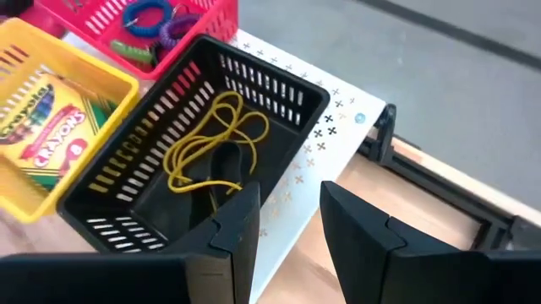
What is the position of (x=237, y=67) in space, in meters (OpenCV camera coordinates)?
(-0.024, -0.063, 0.208)

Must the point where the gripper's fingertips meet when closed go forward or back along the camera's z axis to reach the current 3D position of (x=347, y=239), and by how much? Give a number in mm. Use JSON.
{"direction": "back", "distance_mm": 29}

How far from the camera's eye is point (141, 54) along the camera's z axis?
262 mm

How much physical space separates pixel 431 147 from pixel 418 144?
0.052 metres

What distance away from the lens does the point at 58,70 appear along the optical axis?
0.245 meters

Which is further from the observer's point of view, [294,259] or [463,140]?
[463,140]

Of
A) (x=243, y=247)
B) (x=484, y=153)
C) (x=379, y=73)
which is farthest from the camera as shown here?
(x=379, y=73)

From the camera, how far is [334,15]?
1.466 metres

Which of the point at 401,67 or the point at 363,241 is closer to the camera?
the point at 363,241

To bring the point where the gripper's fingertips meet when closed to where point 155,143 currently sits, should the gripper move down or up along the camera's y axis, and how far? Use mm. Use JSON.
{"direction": "up", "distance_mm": 24}

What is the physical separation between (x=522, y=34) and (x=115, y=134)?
1794mm

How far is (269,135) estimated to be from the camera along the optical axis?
9.05 inches

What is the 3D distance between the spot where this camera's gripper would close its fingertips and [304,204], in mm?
99

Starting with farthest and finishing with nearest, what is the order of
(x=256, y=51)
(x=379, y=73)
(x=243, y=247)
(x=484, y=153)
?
(x=379, y=73) > (x=484, y=153) > (x=256, y=51) > (x=243, y=247)

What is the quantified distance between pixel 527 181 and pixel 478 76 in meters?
0.499

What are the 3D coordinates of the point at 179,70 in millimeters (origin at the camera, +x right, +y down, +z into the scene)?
(-65, -59, 201)

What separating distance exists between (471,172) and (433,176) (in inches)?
40.03

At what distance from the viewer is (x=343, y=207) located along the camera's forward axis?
0.082m

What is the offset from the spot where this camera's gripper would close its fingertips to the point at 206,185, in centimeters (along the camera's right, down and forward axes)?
(-5.8, 0.7, 9.9)

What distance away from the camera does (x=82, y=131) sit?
21.0cm

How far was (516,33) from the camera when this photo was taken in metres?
1.298

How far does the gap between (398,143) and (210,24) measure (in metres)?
0.257

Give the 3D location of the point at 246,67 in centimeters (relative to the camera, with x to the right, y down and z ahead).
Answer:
(-1.7, -6.1, 20.3)

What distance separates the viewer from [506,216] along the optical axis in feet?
0.956

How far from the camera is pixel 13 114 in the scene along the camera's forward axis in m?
0.223

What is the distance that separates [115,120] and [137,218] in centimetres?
8.0

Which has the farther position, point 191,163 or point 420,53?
point 420,53
